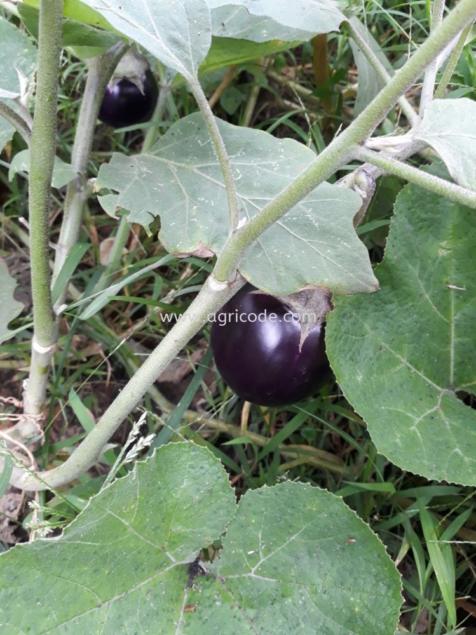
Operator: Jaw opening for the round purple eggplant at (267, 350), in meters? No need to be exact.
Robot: Around 0.09 meters
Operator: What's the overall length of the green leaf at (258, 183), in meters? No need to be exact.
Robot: Around 0.20 meters
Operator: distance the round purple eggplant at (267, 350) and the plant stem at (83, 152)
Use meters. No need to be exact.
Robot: Around 0.21 meters
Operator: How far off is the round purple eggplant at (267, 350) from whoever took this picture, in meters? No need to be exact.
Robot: Around 0.55 meters
